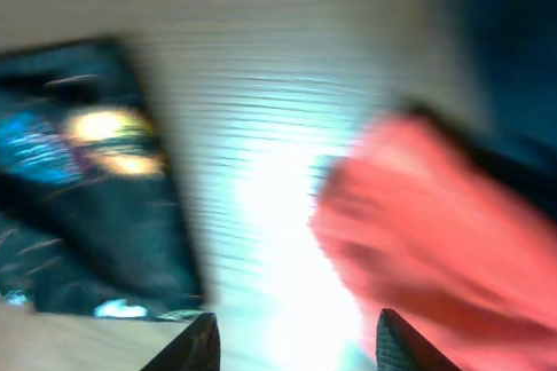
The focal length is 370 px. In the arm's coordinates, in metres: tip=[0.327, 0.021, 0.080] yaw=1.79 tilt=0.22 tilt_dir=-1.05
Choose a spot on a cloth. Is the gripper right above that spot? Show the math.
Cloth: pixel (536, 307)
Spot straight below the gripper: (338, 188)
Gap right in the picture ≈ 0.097 m
Gap up in the picture ≈ -0.050 m
Picture right, in the arm's axes = (cos(yaw), sin(yaw)) = (cos(1.79), sin(1.79)) = (-0.217, 0.976)
Picture up, in the arm's axes = (-sin(yaw), cos(yaw)) = (-0.976, -0.217)
Move = gap right × picture right + gap up × picture up = 0.097 × (-0.217, 0.976) + (-0.050) × (-0.976, -0.217) = (0.028, 0.106) m
Target = tip + move = (0.327, 0.021) + (0.028, 0.106) = (0.355, 0.127) m
Length of the move = √(0.028² + 0.106²) = 0.110 m
Lined up (within 0.02 m)? 0.110 ≥ 0.02, so no
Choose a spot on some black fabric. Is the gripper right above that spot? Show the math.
Black fabric: pixel (61, 229)
Spot straight below the gripper: (338, 188)
Gap right in the picture ≈ -0.176 m
Gap up in the picture ≈ -0.051 m
Picture right, in the arm's axes = (cos(yaw), sin(yaw)) = (cos(1.79), sin(1.79)) = (-0.217, 0.976)
Picture up, in the arm's axes = (-sin(yaw), cos(yaw)) = (-0.976, -0.217)
Move = gap right × picture right + gap up × picture up = -0.176 × (-0.217, 0.976) + (-0.051) × (-0.976, -0.217) = (0.088, -0.161) m
Target = tip + move = (0.327, 0.021) + (0.088, -0.161) = (0.415, -0.140) m
Length of the move = √(0.088² + (-0.161)²) = 0.183 m
Lined up (within 0.02 m)? 0.183 ≥ 0.02, so no
